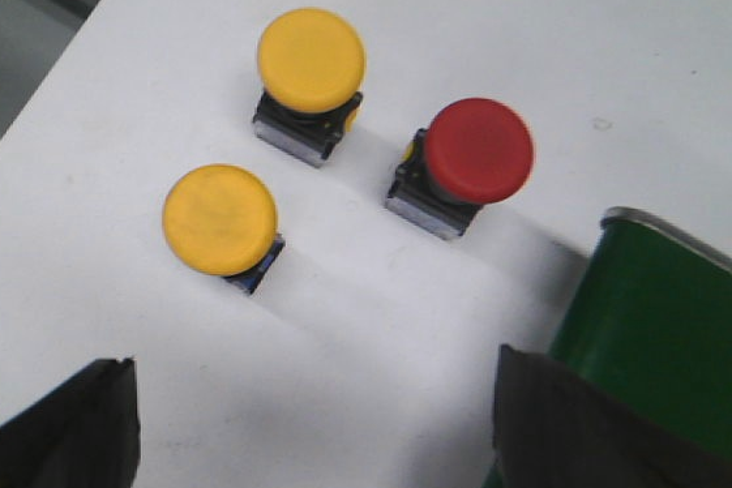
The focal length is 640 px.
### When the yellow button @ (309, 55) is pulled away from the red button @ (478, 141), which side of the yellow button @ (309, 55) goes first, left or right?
left

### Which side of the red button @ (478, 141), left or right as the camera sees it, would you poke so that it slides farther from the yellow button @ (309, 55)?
left

